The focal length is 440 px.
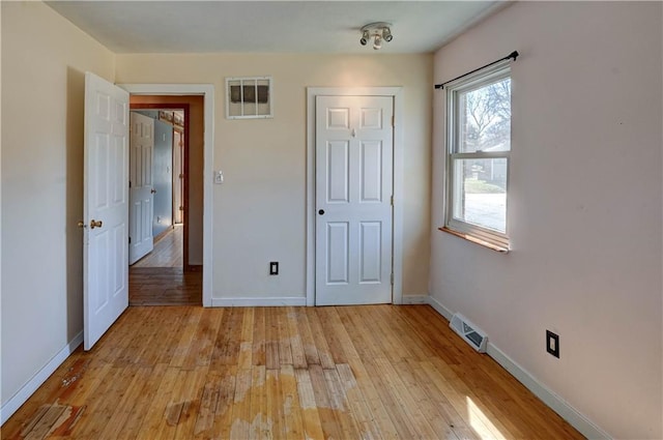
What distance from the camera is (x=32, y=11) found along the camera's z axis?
2414 mm

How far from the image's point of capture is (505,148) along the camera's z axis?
2834mm

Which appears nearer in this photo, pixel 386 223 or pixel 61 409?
pixel 61 409

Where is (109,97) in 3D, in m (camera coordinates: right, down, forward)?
(-1.63, -0.90, 3.21)

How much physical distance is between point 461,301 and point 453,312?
18 centimetres

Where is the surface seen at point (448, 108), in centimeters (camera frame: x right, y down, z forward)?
(97, -93, 361)

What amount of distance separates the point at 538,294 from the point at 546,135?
86cm

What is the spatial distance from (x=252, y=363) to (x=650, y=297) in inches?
83.7

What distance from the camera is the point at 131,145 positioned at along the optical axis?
548cm

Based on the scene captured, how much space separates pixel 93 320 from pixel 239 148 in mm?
1754

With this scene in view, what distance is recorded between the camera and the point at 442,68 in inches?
144

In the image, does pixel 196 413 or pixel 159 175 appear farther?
pixel 159 175

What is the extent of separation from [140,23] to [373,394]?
111 inches

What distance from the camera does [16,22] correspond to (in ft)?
7.38

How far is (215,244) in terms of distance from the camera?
12.7 ft

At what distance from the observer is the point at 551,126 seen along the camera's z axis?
2271 mm

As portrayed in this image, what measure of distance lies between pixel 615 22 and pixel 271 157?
265cm

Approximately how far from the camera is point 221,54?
375 cm

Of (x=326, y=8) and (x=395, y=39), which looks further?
(x=395, y=39)

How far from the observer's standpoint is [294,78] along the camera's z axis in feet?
12.4

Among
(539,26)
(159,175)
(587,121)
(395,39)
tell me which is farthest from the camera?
(159,175)

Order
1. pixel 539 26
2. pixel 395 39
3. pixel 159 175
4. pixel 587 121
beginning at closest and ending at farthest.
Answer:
pixel 587 121 < pixel 539 26 < pixel 395 39 < pixel 159 175

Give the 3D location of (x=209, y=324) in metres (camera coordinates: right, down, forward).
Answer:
(-0.97, 0.83, 3.46)
